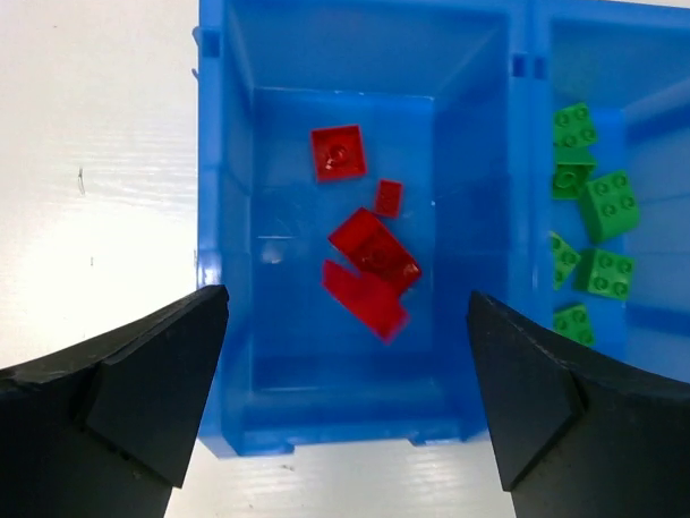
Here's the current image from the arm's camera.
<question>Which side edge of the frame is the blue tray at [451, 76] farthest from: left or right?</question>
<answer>left</answer>
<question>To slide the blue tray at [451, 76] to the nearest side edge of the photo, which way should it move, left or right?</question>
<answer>right</answer>
